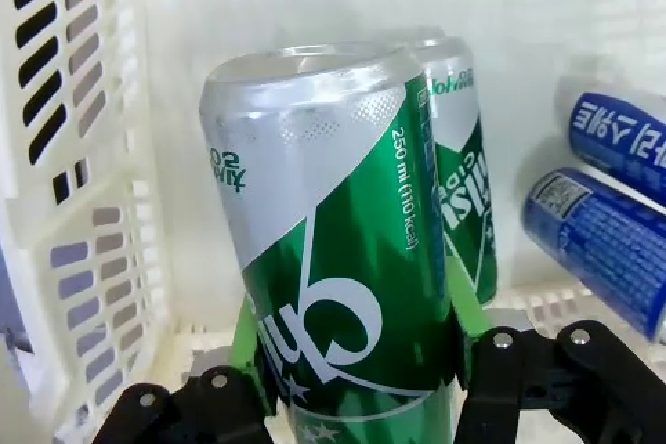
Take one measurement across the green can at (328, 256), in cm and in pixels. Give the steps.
True size ≈ 4.6 cm
Edge pixels: (241, 268), (442, 241)
Size in the image = sqrt((442 - 241)^2 + (268 - 241)^2) = 203 px
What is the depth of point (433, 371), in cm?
11.3
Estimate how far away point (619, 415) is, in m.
0.079
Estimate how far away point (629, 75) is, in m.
0.275
